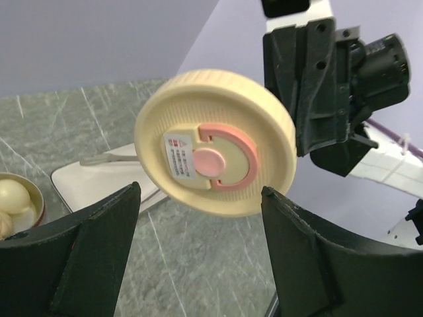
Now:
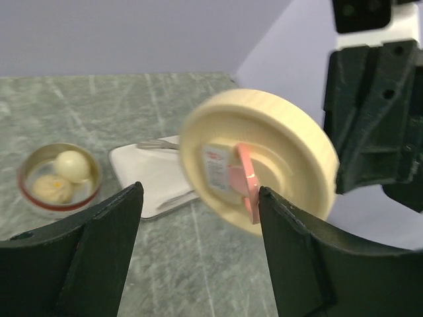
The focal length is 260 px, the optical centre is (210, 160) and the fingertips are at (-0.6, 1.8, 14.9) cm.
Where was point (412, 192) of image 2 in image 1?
[334, 156]
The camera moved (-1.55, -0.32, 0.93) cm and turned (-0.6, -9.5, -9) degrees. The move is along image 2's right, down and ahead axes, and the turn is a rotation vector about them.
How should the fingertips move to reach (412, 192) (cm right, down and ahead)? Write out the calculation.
In image 1: (334, 156)
Lens distortion: too large to triangulate
Depth by eye: about 26.7 cm
Right of the camera: about 21.1 cm
Down from the camera: about 3.4 cm
Offset = (right, down, depth) - fingertips = (21.1, 3.4, 26.7) - (-0.6, 1.8, 14.9) = (21.7, 1.6, 11.8) cm
If I closed now, would that point be between the fingertips? no
